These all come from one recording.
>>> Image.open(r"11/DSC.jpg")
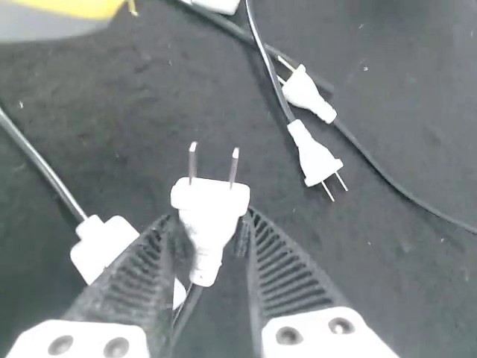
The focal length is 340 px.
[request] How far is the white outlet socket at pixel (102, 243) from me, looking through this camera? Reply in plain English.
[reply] It's about 0.15 m away.
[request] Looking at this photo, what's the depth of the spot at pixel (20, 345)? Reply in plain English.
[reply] 0.07 m.
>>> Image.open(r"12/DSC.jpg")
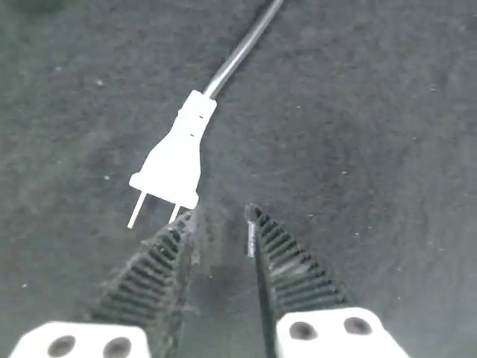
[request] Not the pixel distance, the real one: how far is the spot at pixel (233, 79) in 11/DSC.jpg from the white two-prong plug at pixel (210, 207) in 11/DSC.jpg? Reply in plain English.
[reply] Best guess: 0.13 m.
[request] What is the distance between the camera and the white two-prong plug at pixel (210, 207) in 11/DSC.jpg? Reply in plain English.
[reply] I'd say 0.10 m.
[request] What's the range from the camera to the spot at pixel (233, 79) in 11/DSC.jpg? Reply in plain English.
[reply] Looks like 0.21 m.
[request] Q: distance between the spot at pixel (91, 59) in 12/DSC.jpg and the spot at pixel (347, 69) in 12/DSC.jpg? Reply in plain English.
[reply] Looks like 0.09 m.
